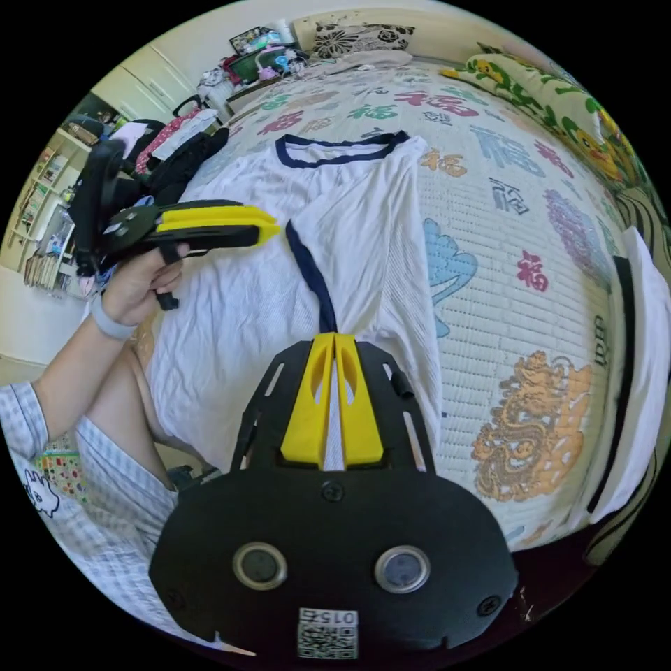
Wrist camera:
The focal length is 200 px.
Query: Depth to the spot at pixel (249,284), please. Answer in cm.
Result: 21.1 cm.
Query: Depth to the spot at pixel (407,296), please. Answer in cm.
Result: 16.8 cm.
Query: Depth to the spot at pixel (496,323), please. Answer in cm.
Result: 14.6 cm.
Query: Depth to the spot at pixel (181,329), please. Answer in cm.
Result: 23.2 cm.
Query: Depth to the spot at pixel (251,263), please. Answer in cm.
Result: 21.6 cm.
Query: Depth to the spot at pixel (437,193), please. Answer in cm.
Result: 17.3 cm.
